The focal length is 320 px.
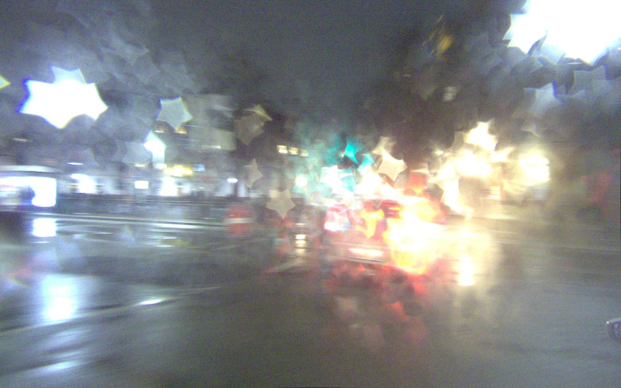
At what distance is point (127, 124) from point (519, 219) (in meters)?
55.1

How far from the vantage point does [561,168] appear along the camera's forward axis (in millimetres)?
21768

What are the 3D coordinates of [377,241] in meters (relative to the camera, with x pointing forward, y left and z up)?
(4.66, -0.95, -0.63)

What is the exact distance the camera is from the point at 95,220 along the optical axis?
54.1 ft

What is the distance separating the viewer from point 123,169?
2695cm

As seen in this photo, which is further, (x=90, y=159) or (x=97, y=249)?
(x=90, y=159)

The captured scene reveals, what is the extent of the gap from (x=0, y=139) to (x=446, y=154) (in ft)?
177

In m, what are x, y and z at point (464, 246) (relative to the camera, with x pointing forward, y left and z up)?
(9.33, -4.44, -1.42)

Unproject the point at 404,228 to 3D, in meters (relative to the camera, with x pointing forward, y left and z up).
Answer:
(4.66, -1.34, -0.46)

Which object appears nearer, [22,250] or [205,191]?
[205,191]

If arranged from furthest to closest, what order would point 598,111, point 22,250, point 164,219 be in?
point 598,111 > point 164,219 > point 22,250

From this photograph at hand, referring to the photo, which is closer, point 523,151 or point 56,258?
point 56,258

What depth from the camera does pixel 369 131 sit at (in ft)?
84.7

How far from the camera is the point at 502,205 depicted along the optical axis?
22.6m

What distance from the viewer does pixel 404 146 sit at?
34.3m

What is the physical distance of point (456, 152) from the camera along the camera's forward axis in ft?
91.7

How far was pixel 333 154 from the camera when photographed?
13.7 metres

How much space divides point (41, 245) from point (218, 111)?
5.54m

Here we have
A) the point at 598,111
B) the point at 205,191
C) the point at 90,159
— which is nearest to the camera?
the point at 205,191

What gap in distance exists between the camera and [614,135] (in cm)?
1942

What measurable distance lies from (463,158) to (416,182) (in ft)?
21.7

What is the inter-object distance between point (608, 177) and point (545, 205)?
5.21 meters

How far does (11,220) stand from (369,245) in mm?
7870
